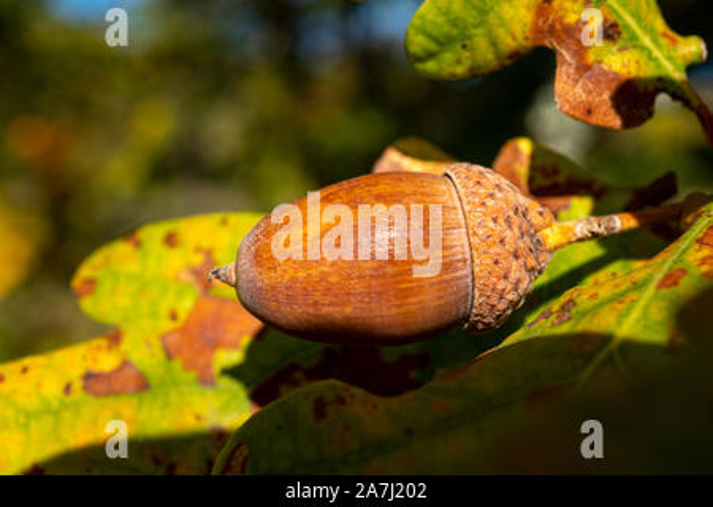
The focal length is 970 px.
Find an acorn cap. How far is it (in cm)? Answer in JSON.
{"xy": [499, 243], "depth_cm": 9.8}
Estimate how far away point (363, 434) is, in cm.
8.5
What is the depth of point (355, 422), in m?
0.09
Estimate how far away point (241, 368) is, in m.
0.12
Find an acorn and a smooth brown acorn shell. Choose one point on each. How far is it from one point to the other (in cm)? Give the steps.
Acorn: at (404, 259), depth ~ 9.3 cm
Smooth brown acorn shell: at (363, 281), depth ~ 9.2 cm
Gap in the image plane ~ 0.4 cm
Depth gap = 9.3 - 9.2 = 0.1 cm
Straight-line distance = sqrt(gap in the image plane**2 + depth gap**2) = sqrt(0.4**2 + 0.1**2) = 0.4 cm
